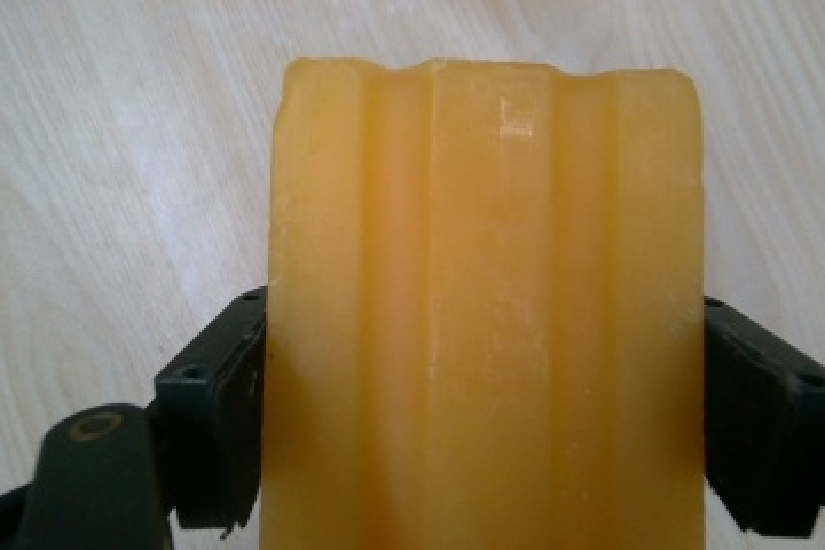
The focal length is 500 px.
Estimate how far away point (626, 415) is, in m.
0.07
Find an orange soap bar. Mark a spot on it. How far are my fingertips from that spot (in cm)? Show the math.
Where the fingertips would meet: at (462, 303), depth ≈ 11.2 cm
Orange soap bar: at (486, 310), depth ≈ 7.1 cm
Ahead = object depth - fingertip depth = 7.1 - 11.2 = -4.1 cm
Right of the fingertips ≈ 0.0 cm
Down from the fingertips ≈ -0.1 cm
Distance = sqrt(ahead^2 + right^2 + down^2) = sqrt((-4.1)^2 + 0.0^2 + (-0.1)^2) = 4.1 cm
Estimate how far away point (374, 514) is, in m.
0.07
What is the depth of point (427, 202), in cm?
7.2
